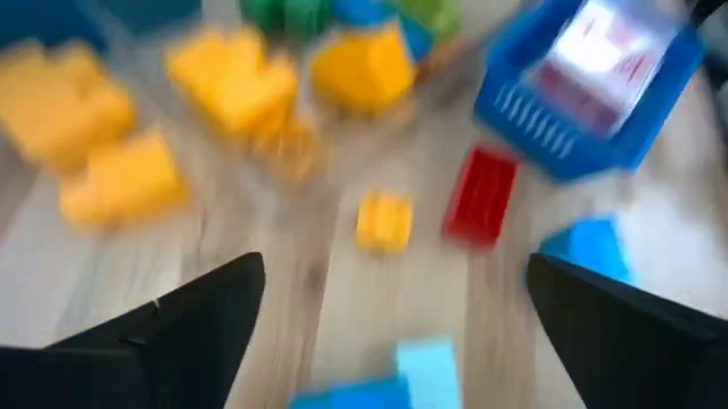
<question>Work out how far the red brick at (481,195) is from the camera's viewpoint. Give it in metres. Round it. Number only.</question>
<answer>0.24</answer>
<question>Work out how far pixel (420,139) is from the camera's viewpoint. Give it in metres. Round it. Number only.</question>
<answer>0.27</answer>
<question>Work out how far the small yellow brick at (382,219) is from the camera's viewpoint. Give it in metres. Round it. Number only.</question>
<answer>0.22</answer>
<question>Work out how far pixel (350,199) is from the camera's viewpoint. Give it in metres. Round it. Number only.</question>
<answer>0.24</answer>
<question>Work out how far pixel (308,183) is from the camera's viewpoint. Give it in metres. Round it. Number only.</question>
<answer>0.24</answer>
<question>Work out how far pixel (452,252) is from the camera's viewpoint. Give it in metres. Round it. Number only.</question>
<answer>0.24</answer>
